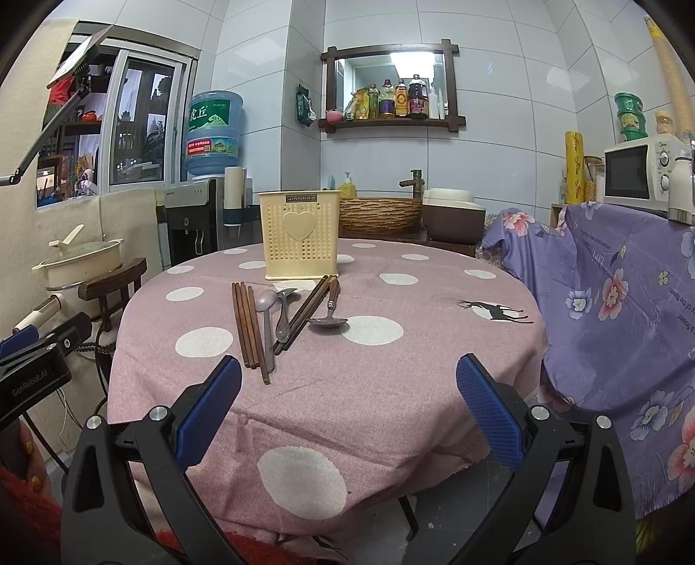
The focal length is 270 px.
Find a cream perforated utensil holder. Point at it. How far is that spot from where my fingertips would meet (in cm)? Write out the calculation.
Where the fingertips would meet: pixel (350, 354), depth: about 12.9 cm
Cream perforated utensil holder: pixel (298, 220), depth: about 43.6 cm
Forward = object depth - fingertip depth = 43.6 - 12.9 = 30.7 cm
Right of the fingertips: about -8.5 cm
Down from the fingertips: about -13.7 cm
Distance = sqrt(forward^2 + right^2 + down^2) = sqrt(30.7^2 + (-8.5)^2 + (-13.7)^2) = 34.7 cm
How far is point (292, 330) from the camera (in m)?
0.283
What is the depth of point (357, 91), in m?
1.140
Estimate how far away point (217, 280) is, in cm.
45.7
